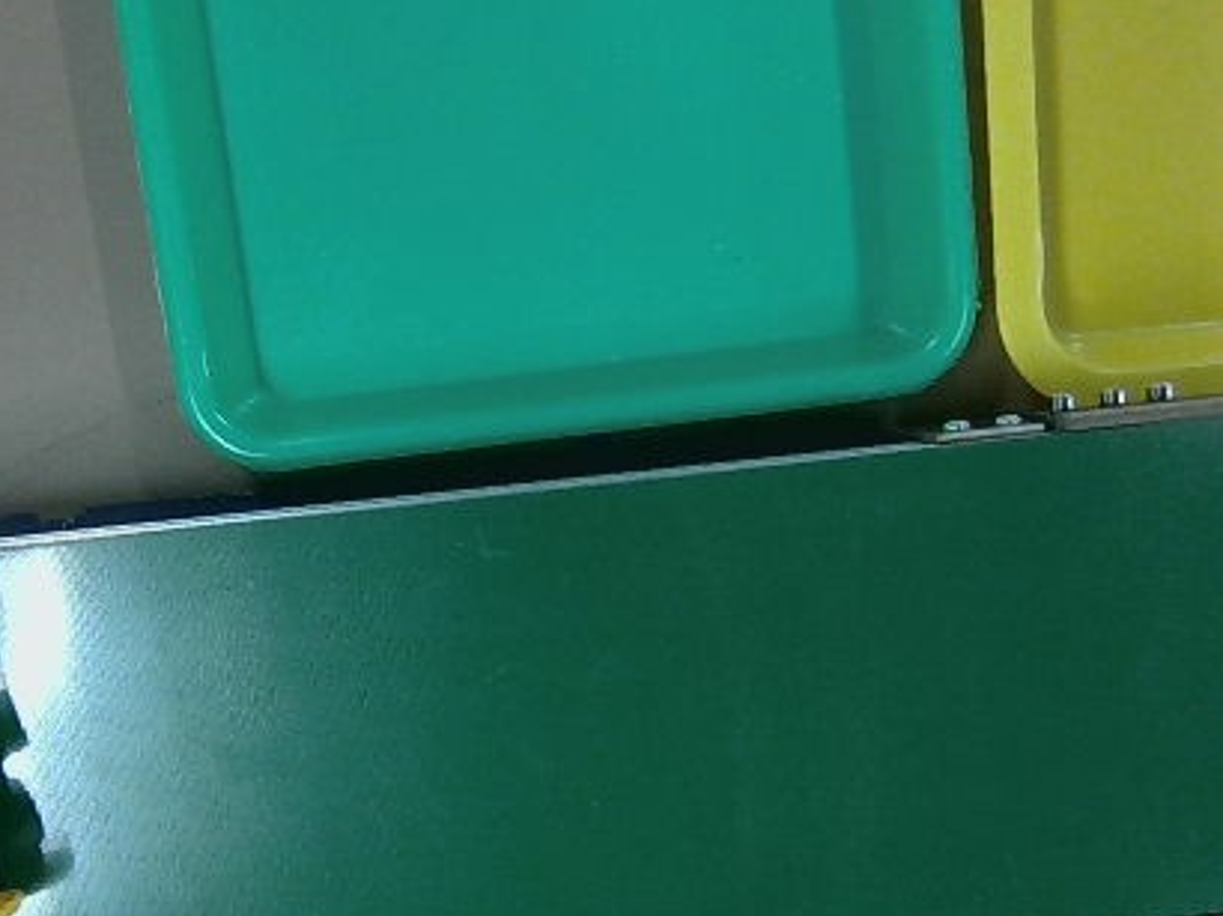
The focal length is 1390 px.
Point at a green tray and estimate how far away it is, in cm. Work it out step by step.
Location: (511, 168)
Edge pixels: (145, 187), (963, 130)
Size in the image = √((963 − 145)² + (187 − 130)²) = 820 px
Real size ≈ 25.1 cm
Depth = focal length × real size / size in the image = 1390 × 25.1 / 820 = 42.5 cm
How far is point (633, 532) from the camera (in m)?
0.400
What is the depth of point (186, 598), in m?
0.406
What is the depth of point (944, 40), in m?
0.416
